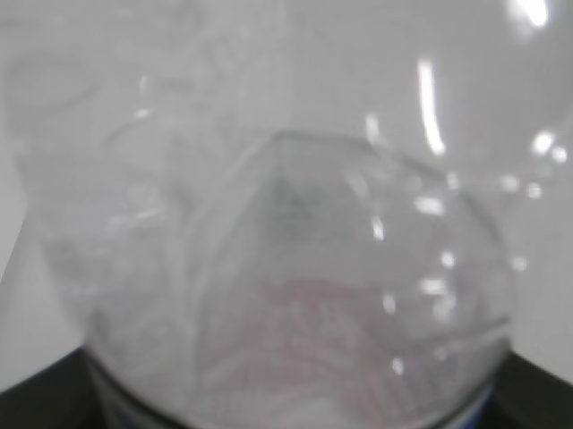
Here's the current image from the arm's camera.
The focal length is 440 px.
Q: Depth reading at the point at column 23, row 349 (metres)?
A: 0.370
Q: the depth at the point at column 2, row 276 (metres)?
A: 0.393
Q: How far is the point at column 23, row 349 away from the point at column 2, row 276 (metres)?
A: 0.069
